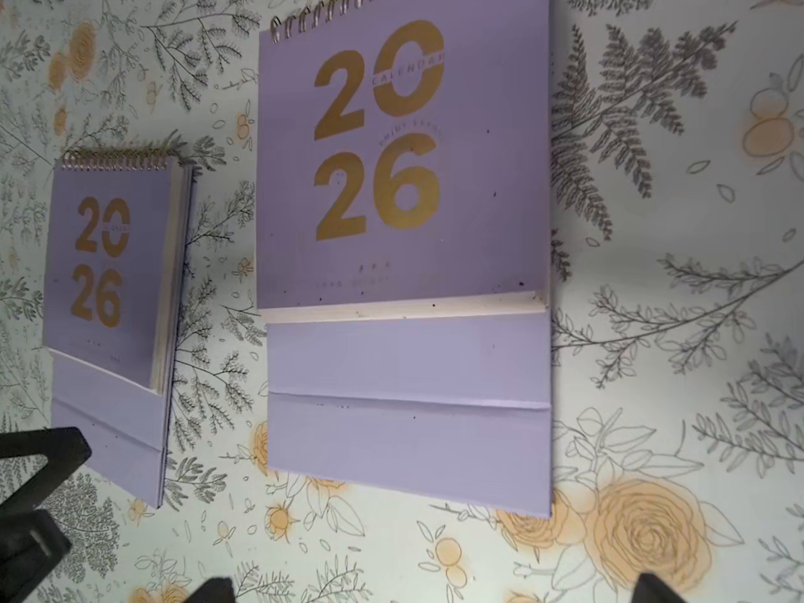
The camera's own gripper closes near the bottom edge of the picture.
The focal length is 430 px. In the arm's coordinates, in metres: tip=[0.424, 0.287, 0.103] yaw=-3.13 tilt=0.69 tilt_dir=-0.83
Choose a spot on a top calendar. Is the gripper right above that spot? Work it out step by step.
Top calendar: pixel (404, 75)
Spot straight below the gripper: (535, 497)
Error right in the picture ≈ -0.059 m
Error up in the picture ≈ 0.175 m
Picture right, in the arm's axes = (cos(yaw), sin(yaw)) = (cos(-3.13), sin(-3.13)) = (-1.000, -0.012)
Picture up, in the arm's axes = (-sin(yaw), cos(yaw)) = (0.012, -1.000)
Move = error right * picture right + error up * picture up = -0.059 * (-1.000, -0.012) + 0.175 * (0.012, -1.000) = (0.061, -0.174) m
Target = tip + move = (0.424, 0.287) + (0.061, -0.174) = (0.485, 0.113) m
Length of the move = sqrt(0.061^2 + (-0.174)^2) = 0.184 m
Lined up (within 0.02 m)? 0.184 >= 0.02, so no
